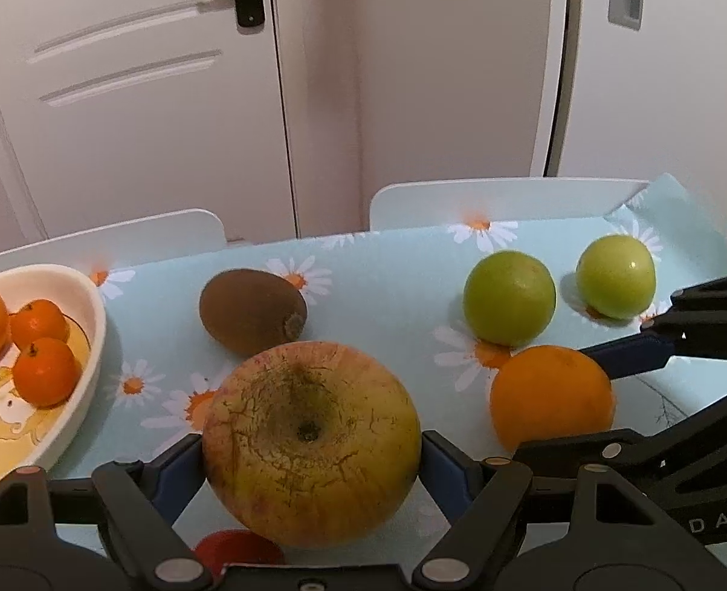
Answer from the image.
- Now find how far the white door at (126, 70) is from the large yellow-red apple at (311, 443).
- About 1.132 meters.
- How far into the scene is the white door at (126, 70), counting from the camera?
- That's 0.900 meters.
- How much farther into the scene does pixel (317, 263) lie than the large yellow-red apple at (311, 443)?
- Close to 0.180 meters.
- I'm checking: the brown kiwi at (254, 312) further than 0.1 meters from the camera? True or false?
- True
